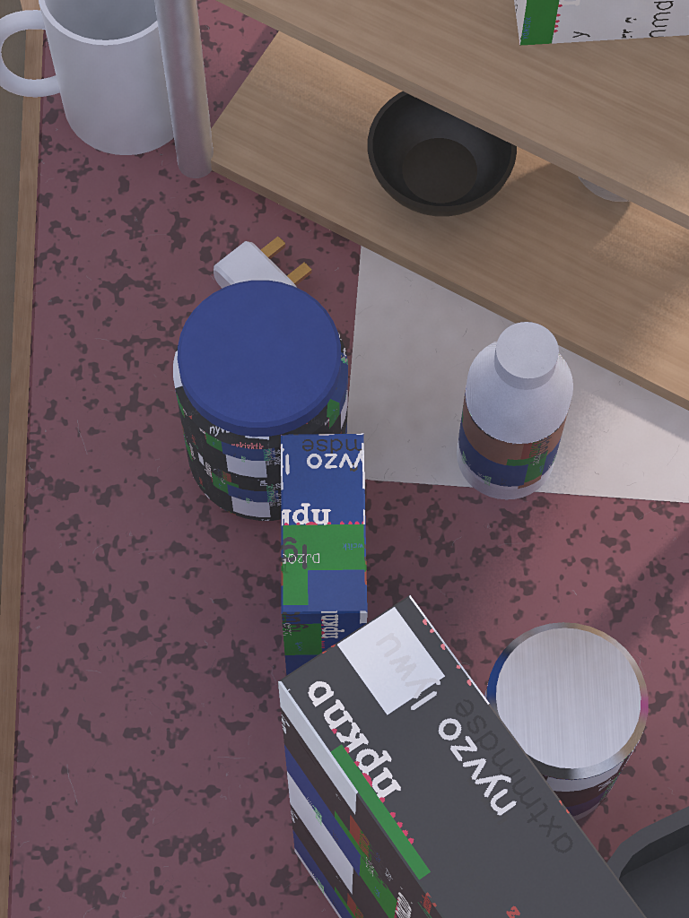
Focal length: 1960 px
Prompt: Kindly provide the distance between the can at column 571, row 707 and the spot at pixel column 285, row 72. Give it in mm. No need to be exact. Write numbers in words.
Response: four hundred thirty-nine millimetres

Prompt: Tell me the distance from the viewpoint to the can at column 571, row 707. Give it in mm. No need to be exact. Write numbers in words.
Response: eight hundred ninety millimetres

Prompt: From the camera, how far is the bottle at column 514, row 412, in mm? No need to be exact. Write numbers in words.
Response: nine hundred fifty-five millimetres

